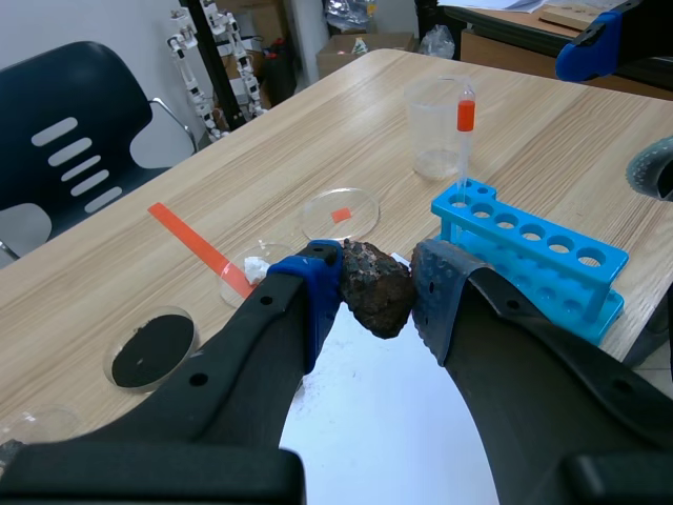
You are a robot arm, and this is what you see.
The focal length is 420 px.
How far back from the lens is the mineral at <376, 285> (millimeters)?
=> around 129mm
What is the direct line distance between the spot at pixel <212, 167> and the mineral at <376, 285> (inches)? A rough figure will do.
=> around 21in
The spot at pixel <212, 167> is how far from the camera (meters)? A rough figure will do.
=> around 0.60m
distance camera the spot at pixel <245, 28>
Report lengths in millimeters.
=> around 2031mm
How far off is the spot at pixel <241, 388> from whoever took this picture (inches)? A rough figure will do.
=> around 3in
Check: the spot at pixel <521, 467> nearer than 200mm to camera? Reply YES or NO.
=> YES
